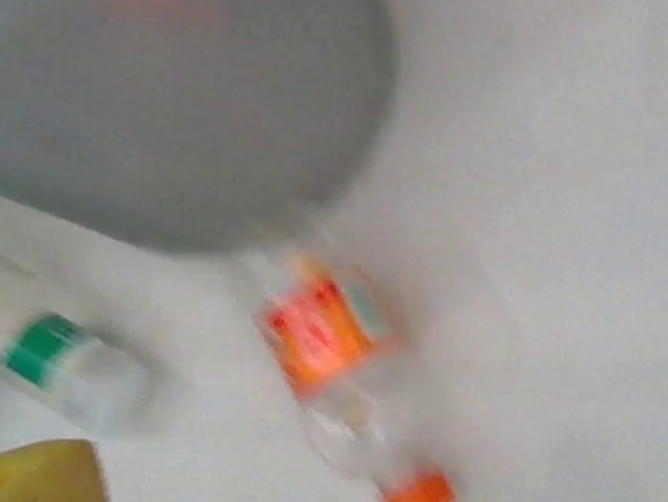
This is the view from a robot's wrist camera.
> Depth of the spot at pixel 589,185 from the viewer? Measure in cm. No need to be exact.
40 cm.
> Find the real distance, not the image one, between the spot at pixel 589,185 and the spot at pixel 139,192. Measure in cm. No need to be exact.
22 cm.
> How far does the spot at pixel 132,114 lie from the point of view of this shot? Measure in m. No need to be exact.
0.26 m.
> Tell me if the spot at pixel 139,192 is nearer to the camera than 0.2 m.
No.
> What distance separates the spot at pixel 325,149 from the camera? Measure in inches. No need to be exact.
15 in.
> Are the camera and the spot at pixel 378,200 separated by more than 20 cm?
Yes.
